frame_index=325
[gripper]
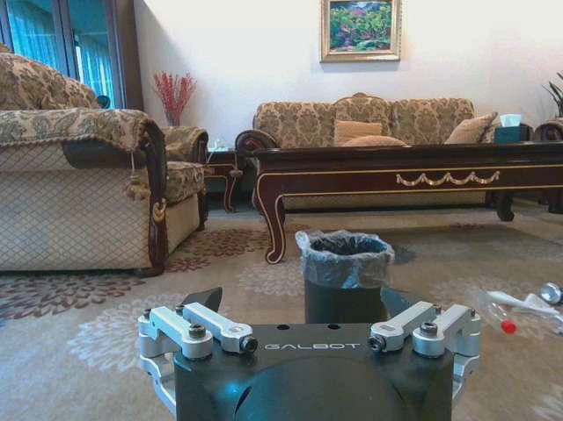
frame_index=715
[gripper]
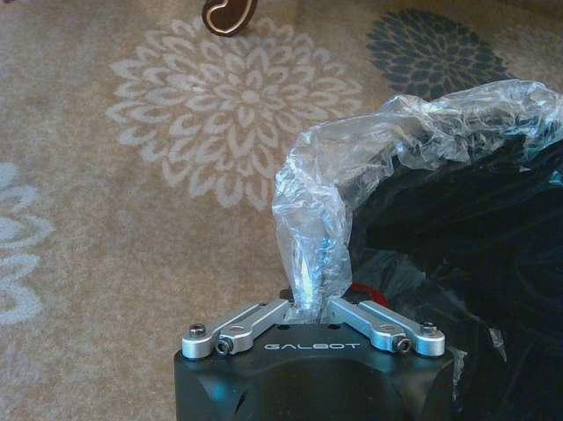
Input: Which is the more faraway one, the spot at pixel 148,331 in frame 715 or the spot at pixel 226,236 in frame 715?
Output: My answer is the spot at pixel 226,236 in frame 715.
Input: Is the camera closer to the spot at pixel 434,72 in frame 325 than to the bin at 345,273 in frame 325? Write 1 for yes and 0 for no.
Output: 0
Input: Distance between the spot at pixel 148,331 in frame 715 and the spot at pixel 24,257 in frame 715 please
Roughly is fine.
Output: Approximately 0.2 m.
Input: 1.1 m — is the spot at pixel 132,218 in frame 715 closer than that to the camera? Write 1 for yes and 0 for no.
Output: 1
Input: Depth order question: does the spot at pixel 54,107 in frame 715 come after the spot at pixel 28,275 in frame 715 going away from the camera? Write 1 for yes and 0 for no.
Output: 1
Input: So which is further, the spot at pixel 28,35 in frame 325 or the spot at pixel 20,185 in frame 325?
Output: The spot at pixel 28,35 in frame 325, by depth.
